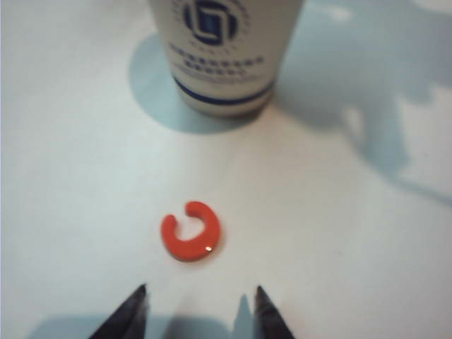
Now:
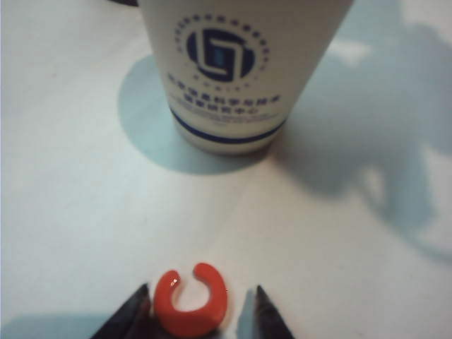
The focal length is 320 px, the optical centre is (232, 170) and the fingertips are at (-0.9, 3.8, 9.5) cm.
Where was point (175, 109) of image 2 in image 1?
[177, 76]
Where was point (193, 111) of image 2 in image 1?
[192, 75]
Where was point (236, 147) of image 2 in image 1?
[232, 109]
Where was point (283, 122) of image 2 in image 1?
[271, 84]
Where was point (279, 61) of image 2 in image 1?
[259, 24]
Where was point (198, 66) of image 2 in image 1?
[193, 32]
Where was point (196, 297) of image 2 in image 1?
[193, 229]
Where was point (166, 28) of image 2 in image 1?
[165, 1]
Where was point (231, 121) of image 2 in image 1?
[225, 82]
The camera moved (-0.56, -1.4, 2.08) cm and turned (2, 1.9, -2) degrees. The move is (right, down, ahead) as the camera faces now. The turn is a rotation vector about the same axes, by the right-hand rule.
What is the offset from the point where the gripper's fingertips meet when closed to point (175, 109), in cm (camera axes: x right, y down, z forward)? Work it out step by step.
Same point in image 1: (177, 76)
Lens distortion: small
With the camera's turn undone = (177, 76) rotated by (-2, -1.9, 2) degrees = (170, 85)
Shift in y = 85 − 109 = -24 px
Pixels from centre = 85 − 170 = -85 px
Depth = (focal length × move down − pixels from centre × move ahead) / shift = (320 × (-1.4) − (-85) × 2.08) / (-24) = (-448 − (-176.8)) / (-24) = -271.2 / (-24) = 11.3 cm
Right of the camera = (x − centre x) × depth / focal length = (175 − 232) × 11.3 / 320 = -2.0 cm
Down from the camera = (y − centre y) × depth / focal length = (109 − 170) × 11.3 / 320 = -2.2 cm
Offset = (right, down, depth) − fingertips = (-2.0, -2.2, 11.3) − (-0.9, 3.8, 9.5) = (-1.1, -6.0, 1.8) cm
If I closed now, would that point be between the fingertips? no
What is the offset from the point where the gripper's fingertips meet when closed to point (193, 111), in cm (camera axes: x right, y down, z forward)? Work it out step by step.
Same point in image 1: (192, 75)
Lens distortion: small
With the camera's turn undone = (192, 75) rotated by (-2, -1.9, 2) degrees = (185, 85)
Shift in y = 85 − 111 = -26 px
Pixels from centre = 85 − 170 = -85 px
Depth = (focal length × move down − pixels from centre × move ahead) / shift = (320 × (-1.4) − (-85) × 2.08) / (-26) = (-448 − (-176.8)) / (-26) = -271.2 / (-26) = 10.4 cm
Right of the camera = (x − centre x) × depth / focal length = (193 − 232) × 10.4 / 320 = -1.3 cm
Down from the camera = (y − centre y) × depth / focal length = (111 − 170) × 10.4 / 320 = -1.9 cm
Offset = (right, down, depth) − fingertips = (-1.3, -1.9, 10.4) − (-0.9, 3.8, 9.5) = (-0.4, -5.7, 0.9) cm
If I closed now, would that point be between the fingertips? no
